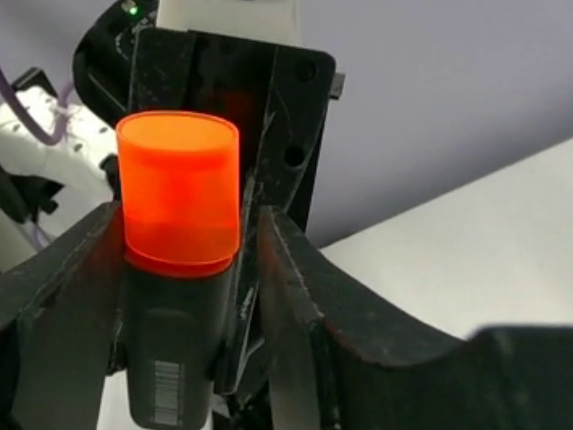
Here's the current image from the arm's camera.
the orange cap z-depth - 13.6 centimetres
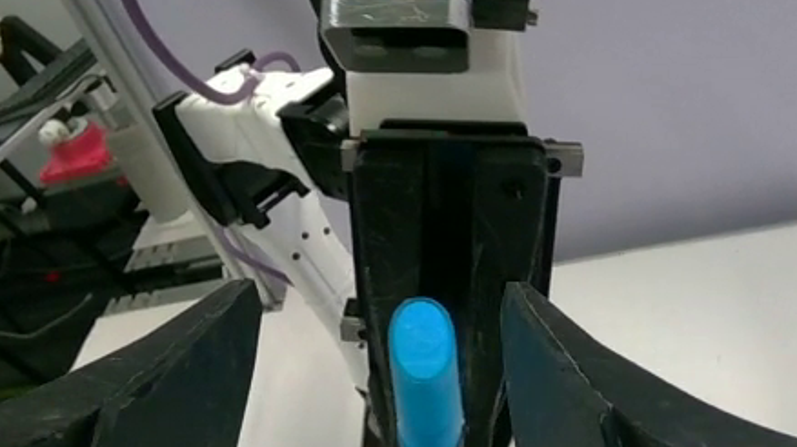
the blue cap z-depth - 16.4 centimetres
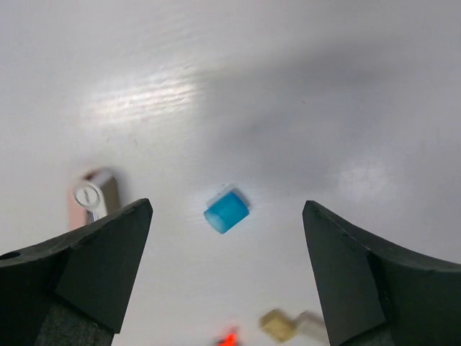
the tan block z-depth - 28.4 centimetres
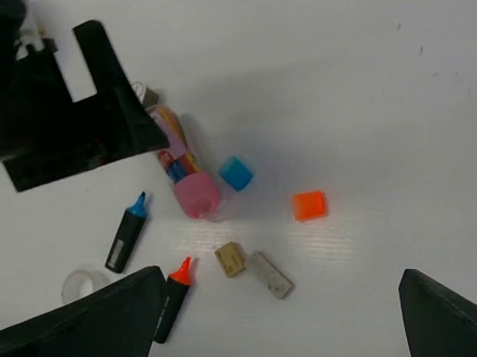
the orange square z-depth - 42.5 centimetres
